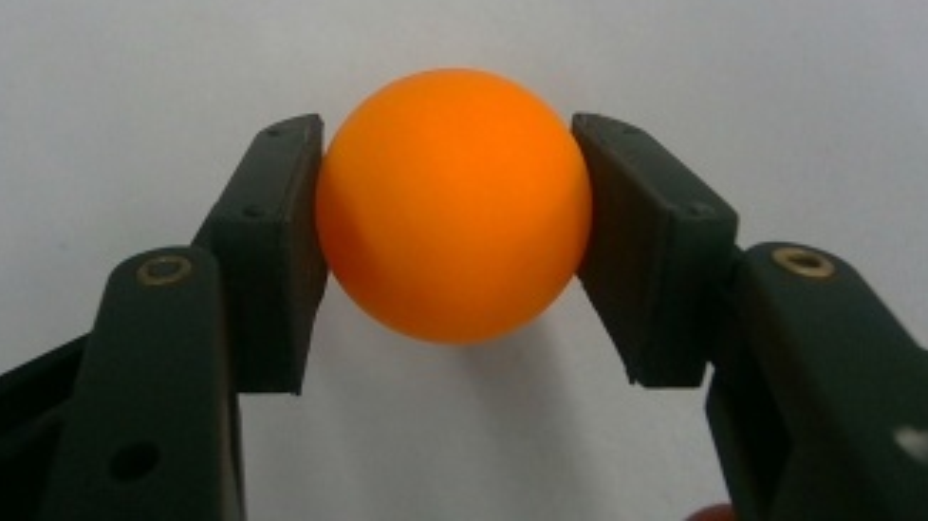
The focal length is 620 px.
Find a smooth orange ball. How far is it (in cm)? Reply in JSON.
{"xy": [451, 186], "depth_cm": 8.7}
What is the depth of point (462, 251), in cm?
8.6
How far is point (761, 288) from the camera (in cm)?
6.8
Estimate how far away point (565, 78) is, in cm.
14.6
